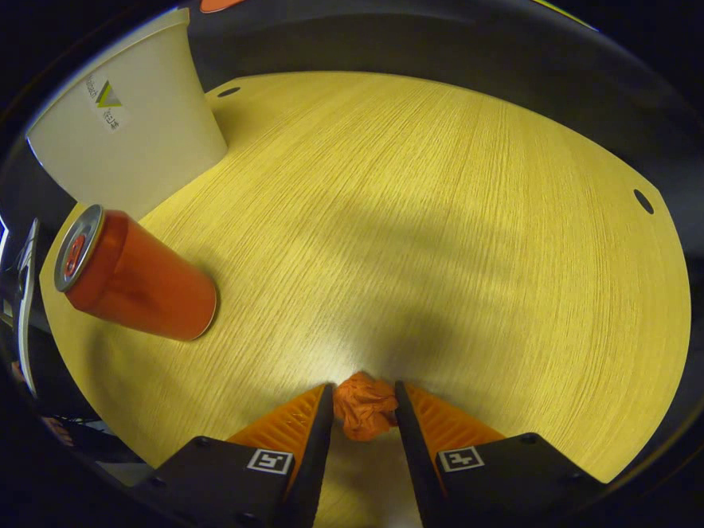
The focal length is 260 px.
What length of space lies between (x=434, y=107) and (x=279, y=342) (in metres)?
0.360

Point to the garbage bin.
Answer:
(129, 147)

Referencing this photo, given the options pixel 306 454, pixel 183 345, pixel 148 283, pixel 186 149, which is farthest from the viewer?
pixel 186 149

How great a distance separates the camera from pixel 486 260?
17.1 cm

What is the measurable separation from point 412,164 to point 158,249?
218 millimetres

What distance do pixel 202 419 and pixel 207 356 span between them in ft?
0.195

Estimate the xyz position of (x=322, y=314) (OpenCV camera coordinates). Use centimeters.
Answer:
(-1.9, 3.8, 16.4)

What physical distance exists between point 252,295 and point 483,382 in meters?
0.174

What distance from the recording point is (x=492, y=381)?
133mm

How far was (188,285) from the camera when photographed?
0.430 feet

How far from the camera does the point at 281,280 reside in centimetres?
17.8

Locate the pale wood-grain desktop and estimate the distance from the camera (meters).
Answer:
(459, 220), 0.188 meters

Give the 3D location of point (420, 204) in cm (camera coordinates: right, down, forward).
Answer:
(5.5, -5.6, 19.7)

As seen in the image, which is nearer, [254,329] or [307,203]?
[254,329]

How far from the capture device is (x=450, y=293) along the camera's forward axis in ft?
0.534

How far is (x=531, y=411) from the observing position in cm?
11.7

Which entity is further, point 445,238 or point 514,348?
point 445,238

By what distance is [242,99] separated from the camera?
344 mm

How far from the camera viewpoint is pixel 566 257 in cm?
16.5
